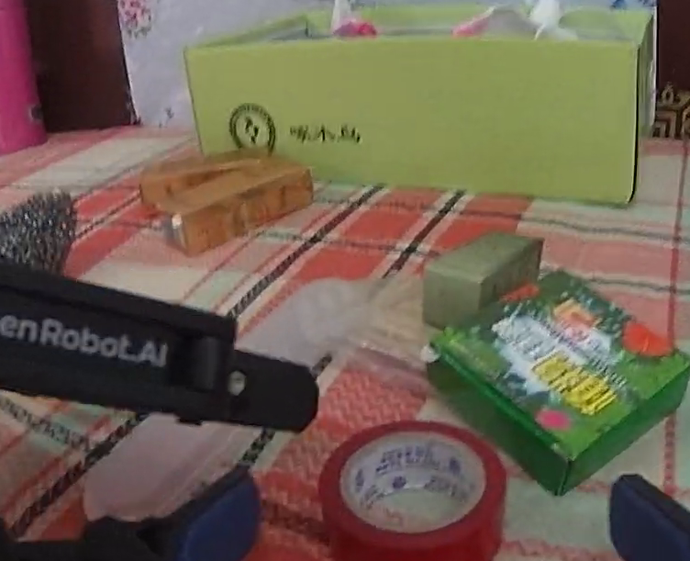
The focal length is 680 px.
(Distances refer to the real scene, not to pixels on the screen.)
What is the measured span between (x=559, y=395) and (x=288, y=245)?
189 millimetres

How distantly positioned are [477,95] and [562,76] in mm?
47

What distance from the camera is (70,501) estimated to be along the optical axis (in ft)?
0.626

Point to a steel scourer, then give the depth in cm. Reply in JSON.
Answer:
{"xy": [26, 230], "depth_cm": 31.9}

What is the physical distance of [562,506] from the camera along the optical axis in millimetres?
172

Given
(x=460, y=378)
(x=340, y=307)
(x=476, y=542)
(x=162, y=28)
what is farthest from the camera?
(x=162, y=28)

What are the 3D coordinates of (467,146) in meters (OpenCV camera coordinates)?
(0.067, -0.074, 0.368)

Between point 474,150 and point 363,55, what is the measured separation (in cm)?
8.2

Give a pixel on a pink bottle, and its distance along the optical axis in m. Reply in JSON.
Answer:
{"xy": [2, 61], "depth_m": 0.637}

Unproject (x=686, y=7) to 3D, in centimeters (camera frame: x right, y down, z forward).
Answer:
(23.8, -20.0, 41.7)

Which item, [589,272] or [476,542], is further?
[589,272]

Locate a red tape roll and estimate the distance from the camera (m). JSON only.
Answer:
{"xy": [414, 507], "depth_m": 0.154}

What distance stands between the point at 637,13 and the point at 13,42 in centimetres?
60.2

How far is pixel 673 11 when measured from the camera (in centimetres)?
42.3

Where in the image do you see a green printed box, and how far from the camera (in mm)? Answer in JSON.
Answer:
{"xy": [562, 378], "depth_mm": 189}

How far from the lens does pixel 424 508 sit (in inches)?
6.04

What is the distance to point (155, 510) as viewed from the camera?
0.186 meters

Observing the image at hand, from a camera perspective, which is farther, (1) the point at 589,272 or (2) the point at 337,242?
(2) the point at 337,242

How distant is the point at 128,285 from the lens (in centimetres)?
32.5

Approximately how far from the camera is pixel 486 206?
1.183 ft

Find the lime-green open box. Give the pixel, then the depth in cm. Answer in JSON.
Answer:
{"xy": [430, 115], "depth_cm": 36.8}

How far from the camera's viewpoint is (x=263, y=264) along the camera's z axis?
1.066 ft

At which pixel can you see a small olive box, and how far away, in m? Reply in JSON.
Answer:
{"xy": [481, 267], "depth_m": 0.235}
